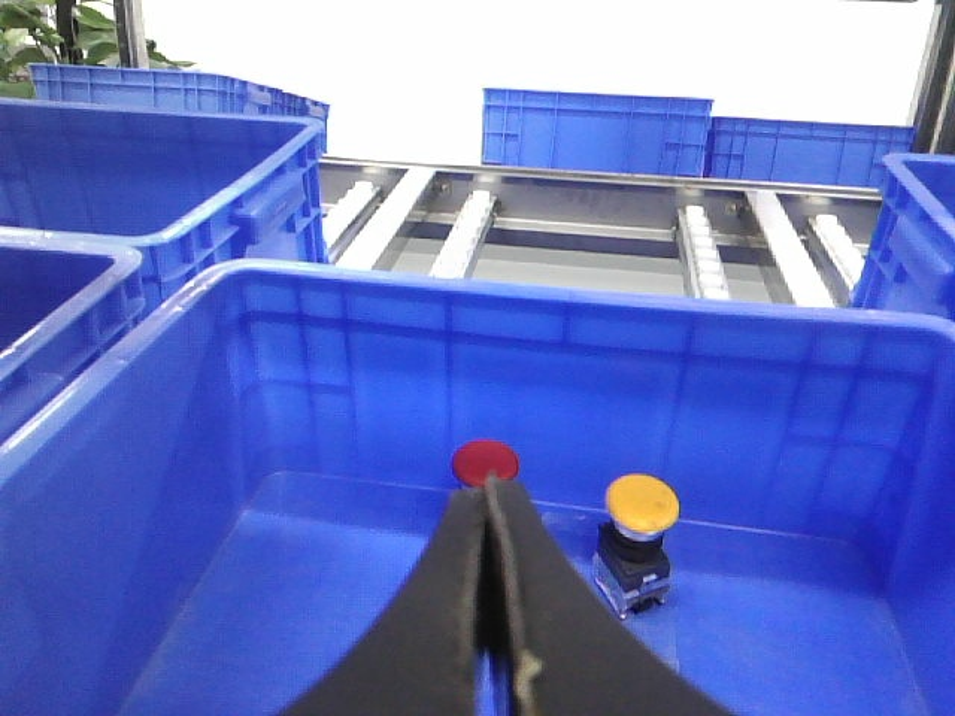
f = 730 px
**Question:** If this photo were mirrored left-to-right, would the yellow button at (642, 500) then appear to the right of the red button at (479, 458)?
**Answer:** no

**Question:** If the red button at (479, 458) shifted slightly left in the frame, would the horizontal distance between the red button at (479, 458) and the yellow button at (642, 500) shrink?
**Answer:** no

